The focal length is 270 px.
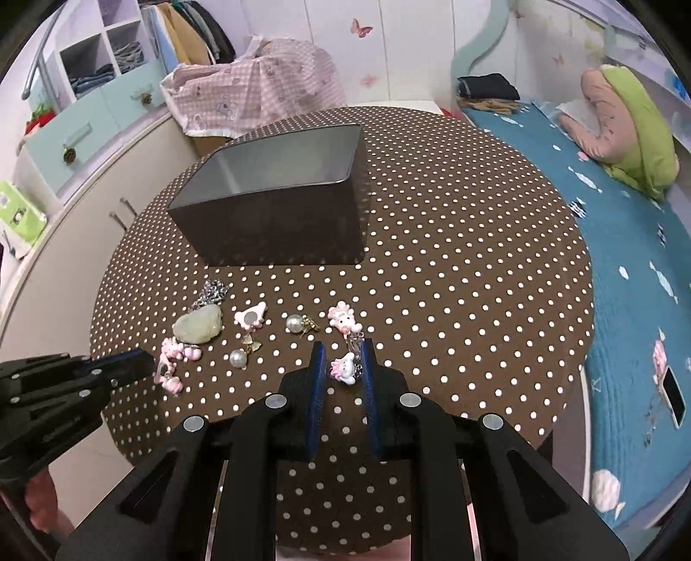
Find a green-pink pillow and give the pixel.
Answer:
(626, 117)

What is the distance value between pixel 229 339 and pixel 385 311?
0.108 metres

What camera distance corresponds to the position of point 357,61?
1136mm

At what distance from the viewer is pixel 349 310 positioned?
166 mm

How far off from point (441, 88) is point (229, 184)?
167.0 cm

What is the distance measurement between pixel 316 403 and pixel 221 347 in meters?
0.118

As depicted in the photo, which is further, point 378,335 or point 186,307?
point 186,307

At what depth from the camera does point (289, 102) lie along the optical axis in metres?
0.833

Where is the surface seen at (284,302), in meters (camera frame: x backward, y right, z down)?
(-0.183, -0.039, 0.010)

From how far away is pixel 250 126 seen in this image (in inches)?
31.97

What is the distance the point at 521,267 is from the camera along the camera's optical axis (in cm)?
16.4

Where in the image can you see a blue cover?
(605, 225)

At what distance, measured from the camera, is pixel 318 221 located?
16.1cm

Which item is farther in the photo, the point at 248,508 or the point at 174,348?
the point at 174,348

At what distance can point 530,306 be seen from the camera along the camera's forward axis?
0.145 meters

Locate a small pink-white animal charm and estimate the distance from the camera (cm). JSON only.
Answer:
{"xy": [344, 368], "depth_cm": 13.1}

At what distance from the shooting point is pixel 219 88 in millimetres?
710

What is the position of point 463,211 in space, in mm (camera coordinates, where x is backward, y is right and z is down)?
(-205, 105, -65)

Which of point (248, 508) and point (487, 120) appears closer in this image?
point (248, 508)

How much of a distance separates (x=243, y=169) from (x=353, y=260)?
0.106 m
